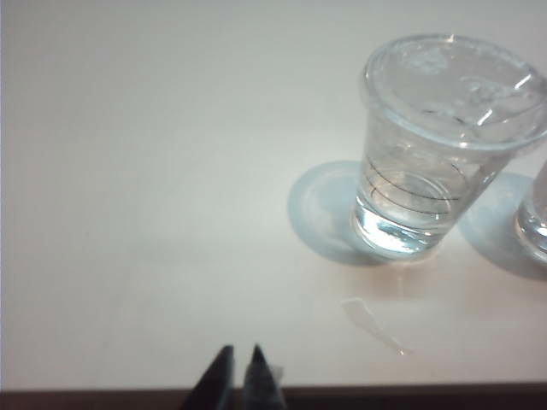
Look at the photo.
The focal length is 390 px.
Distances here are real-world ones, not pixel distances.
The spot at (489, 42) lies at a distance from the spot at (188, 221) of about 41.1 cm.
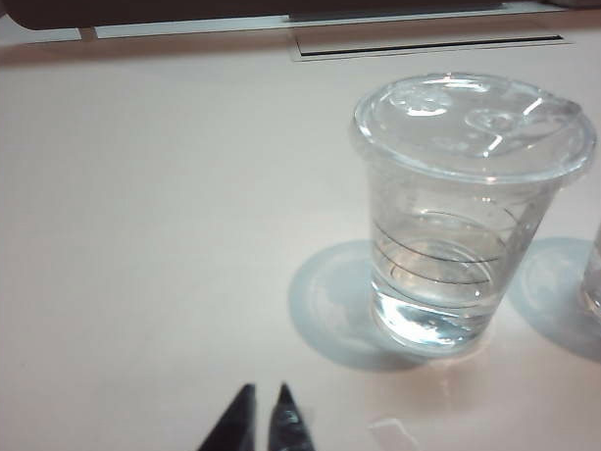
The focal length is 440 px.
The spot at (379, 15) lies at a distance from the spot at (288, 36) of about 16.4 cm.
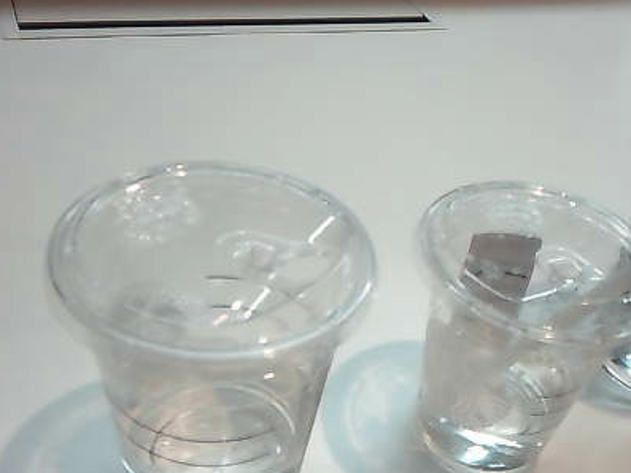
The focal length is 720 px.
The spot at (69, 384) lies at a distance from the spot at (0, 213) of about 13.8 cm.
